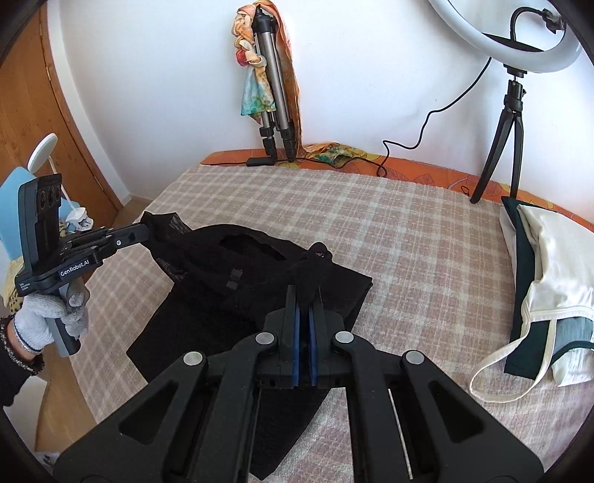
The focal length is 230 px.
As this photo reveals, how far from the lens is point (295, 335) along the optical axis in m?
0.079

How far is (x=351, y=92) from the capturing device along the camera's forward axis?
34.0 cm

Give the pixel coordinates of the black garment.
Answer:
[237, 297]

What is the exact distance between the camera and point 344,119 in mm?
388

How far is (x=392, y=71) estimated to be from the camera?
27.7cm

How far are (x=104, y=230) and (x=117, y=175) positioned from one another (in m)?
1.601

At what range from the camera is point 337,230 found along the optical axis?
0.930ft

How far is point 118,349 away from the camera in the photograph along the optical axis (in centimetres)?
20.0

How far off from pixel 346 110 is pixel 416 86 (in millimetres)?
139

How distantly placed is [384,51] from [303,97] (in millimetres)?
184

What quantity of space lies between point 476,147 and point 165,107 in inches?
33.34

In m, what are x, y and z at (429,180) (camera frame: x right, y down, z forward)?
(0.217, -0.092, 0.330)

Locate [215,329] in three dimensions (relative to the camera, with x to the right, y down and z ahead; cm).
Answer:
(-8.4, 9.5, 20.8)

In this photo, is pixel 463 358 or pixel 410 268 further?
pixel 410 268

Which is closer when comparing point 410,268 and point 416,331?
point 416,331

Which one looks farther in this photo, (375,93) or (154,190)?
(154,190)

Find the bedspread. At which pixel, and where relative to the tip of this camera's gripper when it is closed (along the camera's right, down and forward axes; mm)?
[426, 260], offset (140, -9, 94)

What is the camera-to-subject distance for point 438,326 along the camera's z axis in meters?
0.170

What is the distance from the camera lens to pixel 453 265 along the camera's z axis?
209mm
